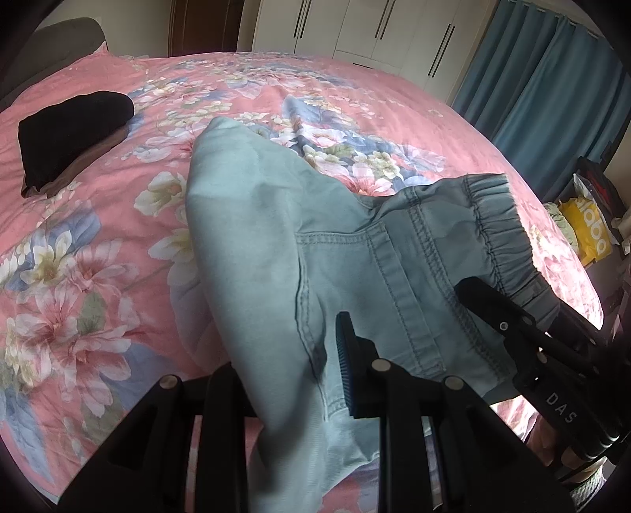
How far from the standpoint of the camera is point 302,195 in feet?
0.432

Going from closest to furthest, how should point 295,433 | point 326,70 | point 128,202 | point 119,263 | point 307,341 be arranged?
point 295,433
point 307,341
point 119,263
point 128,202
point 326,70

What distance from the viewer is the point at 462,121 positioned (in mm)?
747

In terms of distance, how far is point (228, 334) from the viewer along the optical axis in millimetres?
74

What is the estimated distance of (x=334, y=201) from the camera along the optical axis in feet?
0.483

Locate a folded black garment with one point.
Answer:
(71, 133)

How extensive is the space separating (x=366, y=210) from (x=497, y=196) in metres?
0.089

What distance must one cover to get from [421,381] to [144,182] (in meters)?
0.339

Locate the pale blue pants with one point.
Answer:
(275, 245)

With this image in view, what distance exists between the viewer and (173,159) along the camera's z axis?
27.8cm

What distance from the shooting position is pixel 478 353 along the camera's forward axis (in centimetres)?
11.1

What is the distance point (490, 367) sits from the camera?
0.339 feet

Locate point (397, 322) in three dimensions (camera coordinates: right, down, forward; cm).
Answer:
(4.7, 3.7, 13.0)

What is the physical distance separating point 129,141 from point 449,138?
2.434 ft

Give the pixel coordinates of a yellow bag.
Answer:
[589, 233]

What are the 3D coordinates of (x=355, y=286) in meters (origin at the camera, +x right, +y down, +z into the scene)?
(0.022, 0.016, 0.134)

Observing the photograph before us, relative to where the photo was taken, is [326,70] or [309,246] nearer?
[309,246]

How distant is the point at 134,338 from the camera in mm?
146

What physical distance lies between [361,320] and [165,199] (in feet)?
0.820

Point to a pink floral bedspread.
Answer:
(98, 245)

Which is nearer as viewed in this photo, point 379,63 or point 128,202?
point 128,202
